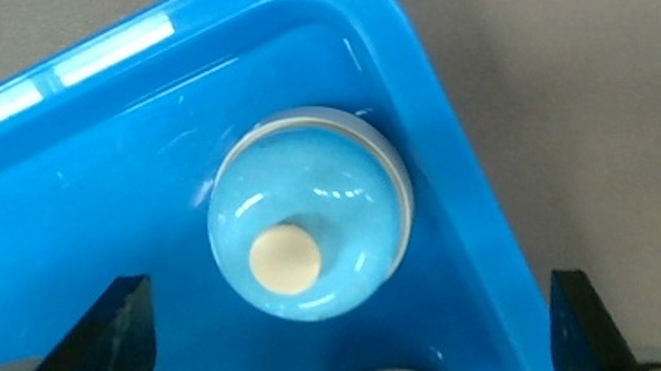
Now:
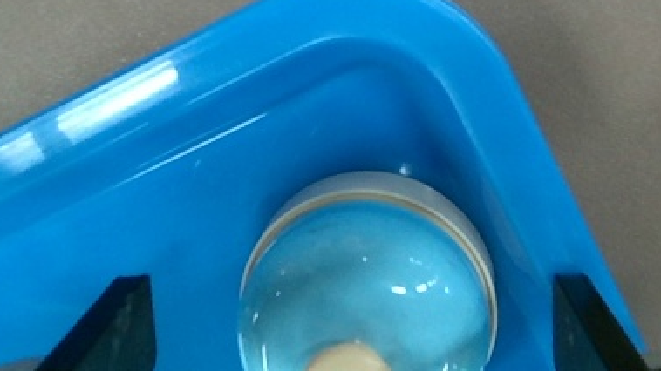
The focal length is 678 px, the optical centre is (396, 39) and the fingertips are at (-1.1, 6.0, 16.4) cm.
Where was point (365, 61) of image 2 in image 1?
[311, 19]
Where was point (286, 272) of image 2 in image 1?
[244, 178]
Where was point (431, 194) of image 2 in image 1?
[361, 124]
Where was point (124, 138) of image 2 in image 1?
[121, 74]
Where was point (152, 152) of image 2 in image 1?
[142, 90]
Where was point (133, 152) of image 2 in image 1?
[126, 89]
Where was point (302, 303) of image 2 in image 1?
[255, 199]
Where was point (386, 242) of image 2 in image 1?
[320, 156]
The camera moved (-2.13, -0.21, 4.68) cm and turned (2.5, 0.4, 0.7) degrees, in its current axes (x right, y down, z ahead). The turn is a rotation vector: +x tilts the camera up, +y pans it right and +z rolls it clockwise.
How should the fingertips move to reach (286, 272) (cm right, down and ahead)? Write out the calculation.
In image 1: (244, 178)
Lens distortion: small
Corrected for the turn = (244, 178) rotated by (-2.5, -0.4, -0.7) degrees = (239, 211)
Parallax in y = 211 - 272 = -61 px
Pixels from centre = 211 - 39 = 172 px
Depth = (focal length * move down - pixels from centre * move ahead) / parallax = (678 * (-0.21) - 172 * 4.68) / (-61) = (-142.38 - 804.96) / (-61) = -947.34 / (-61) = 15.5 cm
Right of the camera = (x - centre x) * depth / focal length = (286 - 396) * 15.5 / 678 = -2.5 cm
Down from the camera = (y - centre y) * depth / focal length = (272 - 39) * 15.5 / 678 = 5.3 cm
Offset = (right, down, depth) - fingertips = (-2.5, 5.3, 15.5) - (-1.1, 6.0, 16.4) = (-1.4, -0.7, -0.9) cm
Would closing now pinch that exact spot? yes
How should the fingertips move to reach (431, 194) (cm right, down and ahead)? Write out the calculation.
In image 1: (361, 124)
Lens distortion: small
Corrected for the turn = (361, 124) rotated by (-2.5, -0.4, -0.7) degrees = (357, 155)
Parallax in x = 357 - 431 = -74 px
Pixels from centre = 357 - 396 = -39 px
Depth = (focal length * move right - pixels from centre * move ahead) / parallax = (678 * (-2.13) - (-39) * 4.68) / (-74) = (-1444.14 - (-182.52)) / (-74) = -1261.62 / (-74) = 17.0 cm
Right of the camera = (x - centre x) * depth / focal length = (431 - 396) * 17.0 / 678 = 0.9 cm
Down from the camera = (y - centre y) * depth / focal length = (194 - 39) * 17.0 / 678 = 3.9 cm
Offset = (right, down, depth) - fingertips = (0.9, 3.9, 17.0) - (-1.1, 6.0, 16.4) = (2.0, -2.1, 0.6) cm
Would closing now pinch that exact spot? no
